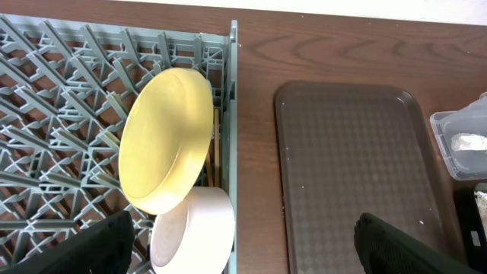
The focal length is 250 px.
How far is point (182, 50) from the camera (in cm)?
45.0
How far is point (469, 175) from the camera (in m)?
0.463
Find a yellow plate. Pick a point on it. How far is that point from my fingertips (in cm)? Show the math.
Where the fingertips would meet: at (242, 224), depth ~ 9.5 cm
Yellow plate: at (166, 137), depth ~ 26.7 cm
Ahead = object depth - fingertip depth = 26.7 - 9.5 = 17.2 cm
Right of the fingertips ~ -8.4 cm
Down from the fingertips ~ -3.4 cm
Straight-line distance = sqrt(ahead**2 + right**2 + down**2) = sqrt(17.2**2 + (-8.4)**2 + (-3.4)**2) = 19.4 cm
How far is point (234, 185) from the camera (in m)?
0.296
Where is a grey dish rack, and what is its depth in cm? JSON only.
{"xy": [78, 67], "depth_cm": 33.9}
